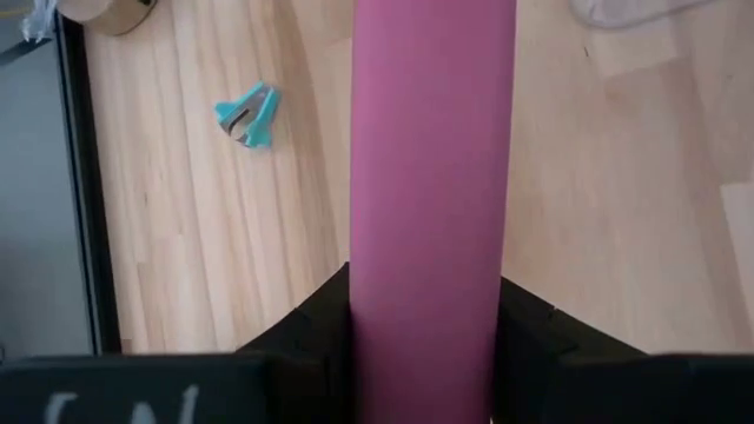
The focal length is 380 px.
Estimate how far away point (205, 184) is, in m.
0.359
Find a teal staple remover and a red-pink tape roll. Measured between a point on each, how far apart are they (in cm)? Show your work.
Teal staple remover: pixel (244, 116), depth ≈ 32.6 cm
Red-pink tape roll: pixel (432, 45), depth ≈ 7.0 cm
Offset in the image plane ≈ 13.7 cm
Depth offset = 32.6 − 7.0 = 25.6 cm
Straight-line distance = √(offset in the image plane² + depth offset²) = √(13.7² + 25.6²) = 29.0 cm
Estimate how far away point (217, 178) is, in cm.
35.5
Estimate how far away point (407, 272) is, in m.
0.074
